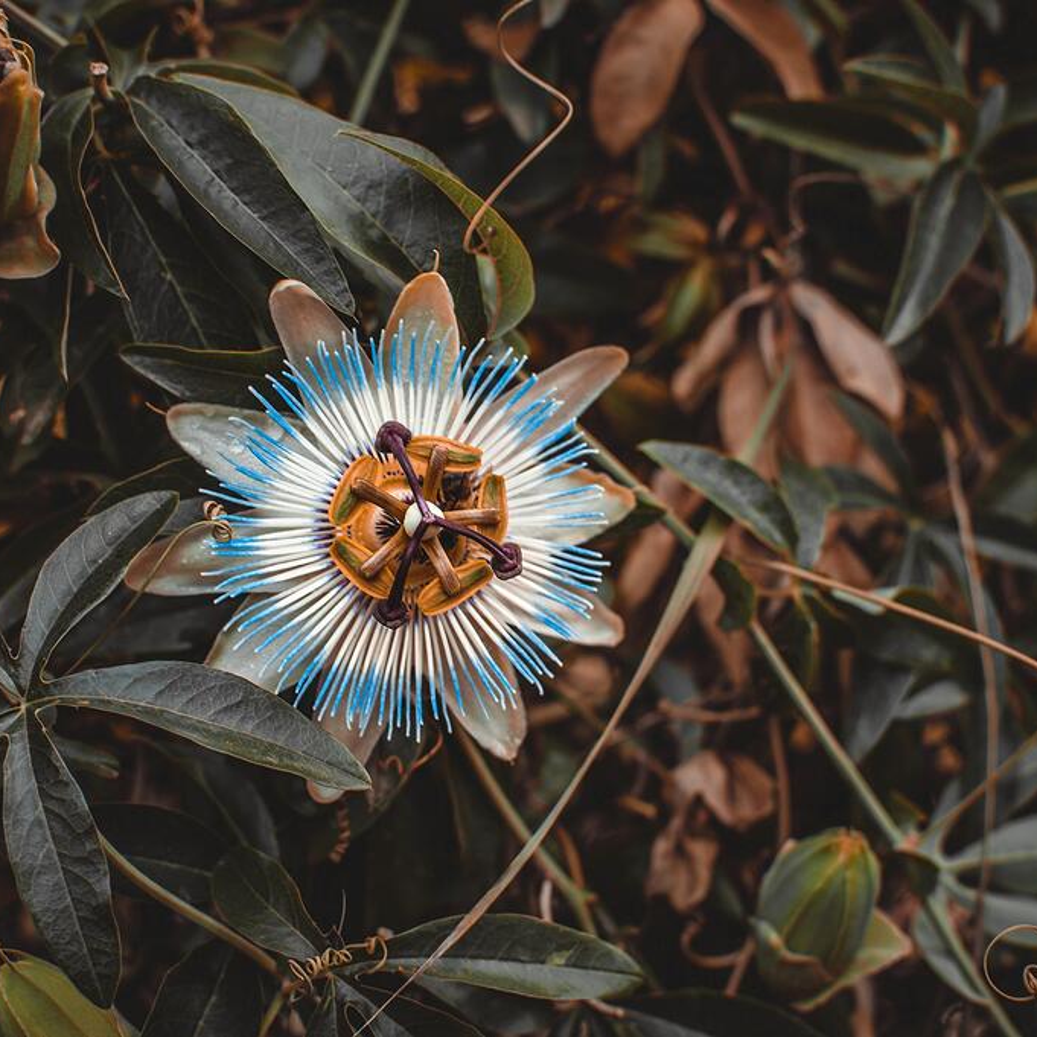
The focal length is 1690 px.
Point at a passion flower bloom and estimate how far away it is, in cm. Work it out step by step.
Position in the image: (399, 521)
Endpoints: (180, 404), (615, 643)
Apparent size = √((615 − 180)² + (643 − 404)²) = 496 px
Physical size ≈ 7.9 cm
Depth = focal length × physical size ÷ apparent size = 1690 × 7.9 ÷ 496 = 26.9 cm
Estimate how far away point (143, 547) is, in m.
0.259
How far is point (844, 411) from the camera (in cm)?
34.9
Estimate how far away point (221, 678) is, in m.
0.257
